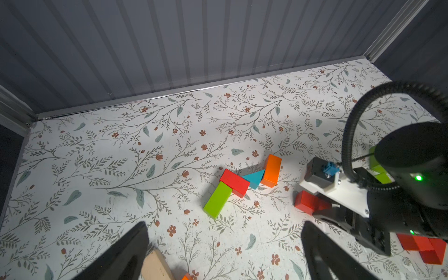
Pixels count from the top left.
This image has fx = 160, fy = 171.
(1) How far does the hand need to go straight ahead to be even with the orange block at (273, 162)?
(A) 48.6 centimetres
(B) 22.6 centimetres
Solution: (B) 22.6 centimetres
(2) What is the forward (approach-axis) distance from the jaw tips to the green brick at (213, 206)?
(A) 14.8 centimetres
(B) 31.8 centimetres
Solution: (A) 14.8 centimetres
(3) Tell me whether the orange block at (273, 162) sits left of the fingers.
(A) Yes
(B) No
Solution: (B) No
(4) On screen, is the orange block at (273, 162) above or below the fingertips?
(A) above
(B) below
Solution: (A) above
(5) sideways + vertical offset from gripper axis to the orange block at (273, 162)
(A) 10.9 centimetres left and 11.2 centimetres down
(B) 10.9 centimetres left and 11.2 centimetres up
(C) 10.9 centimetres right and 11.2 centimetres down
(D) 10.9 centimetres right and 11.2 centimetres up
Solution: (C) 10.9 centimetres right and 11.2 centimetres down
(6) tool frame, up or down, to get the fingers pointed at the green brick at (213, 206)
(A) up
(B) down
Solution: (B) down
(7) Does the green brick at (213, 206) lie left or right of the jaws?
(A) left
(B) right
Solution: (A) left
